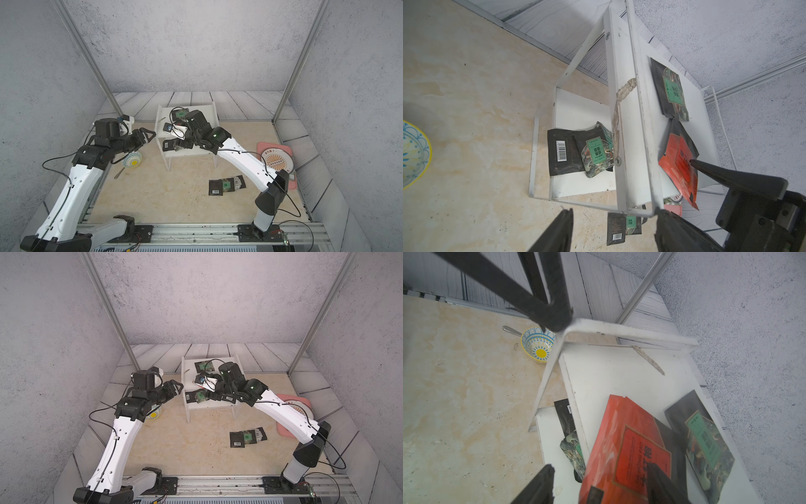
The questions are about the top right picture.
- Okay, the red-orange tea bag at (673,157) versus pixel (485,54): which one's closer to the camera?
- the red-orange tea bag at (673,157)
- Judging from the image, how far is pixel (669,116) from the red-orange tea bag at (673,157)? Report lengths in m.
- That's roughly 0.051 meters.
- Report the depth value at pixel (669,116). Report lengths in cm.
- Around 17.9 centimeters.
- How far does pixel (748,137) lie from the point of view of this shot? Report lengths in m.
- I'd estimate 0.644 meters.
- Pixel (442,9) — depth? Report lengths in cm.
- 32.4 centimeters from the camera.
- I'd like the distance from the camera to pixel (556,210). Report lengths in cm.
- Estimated at 37.5 centimeters.
